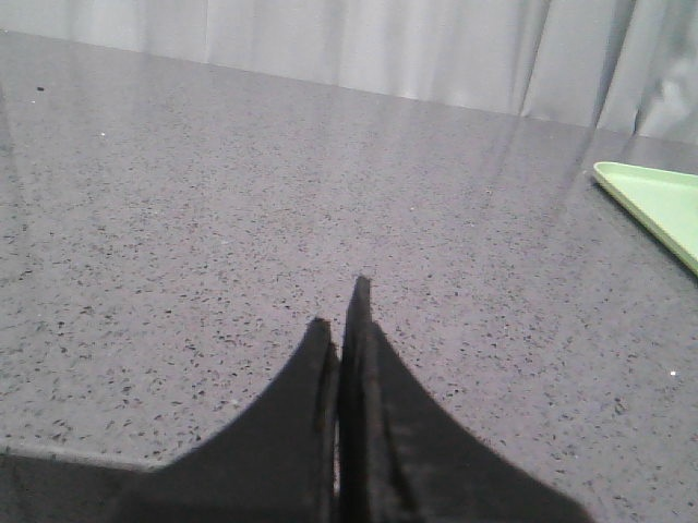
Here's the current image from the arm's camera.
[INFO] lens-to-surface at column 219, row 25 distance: 71.4 cm
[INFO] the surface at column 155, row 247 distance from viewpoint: 28.9 cm
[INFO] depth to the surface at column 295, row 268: 29.2 cm
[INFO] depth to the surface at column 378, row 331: 11.0 cm
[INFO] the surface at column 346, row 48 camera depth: 72.8 cm
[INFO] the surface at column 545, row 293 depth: 31.0 cm
